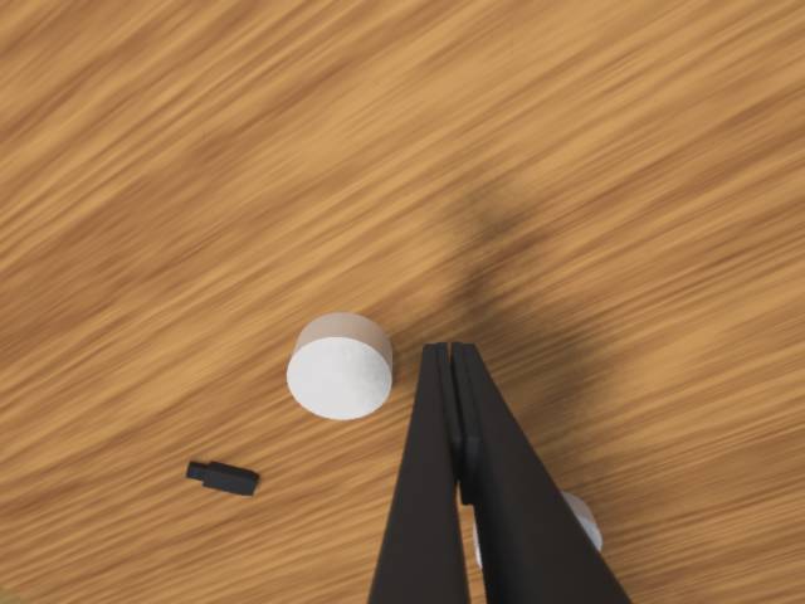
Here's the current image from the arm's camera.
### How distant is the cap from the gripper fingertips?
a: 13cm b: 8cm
a

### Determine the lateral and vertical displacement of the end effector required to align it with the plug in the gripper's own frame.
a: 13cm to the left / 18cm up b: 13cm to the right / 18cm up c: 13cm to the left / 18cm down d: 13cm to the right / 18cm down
c

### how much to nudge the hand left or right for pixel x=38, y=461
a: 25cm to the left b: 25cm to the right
a

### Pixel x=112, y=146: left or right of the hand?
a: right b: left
b

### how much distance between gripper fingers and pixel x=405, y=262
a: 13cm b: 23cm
a

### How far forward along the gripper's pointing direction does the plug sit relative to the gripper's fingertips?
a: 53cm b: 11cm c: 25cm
b

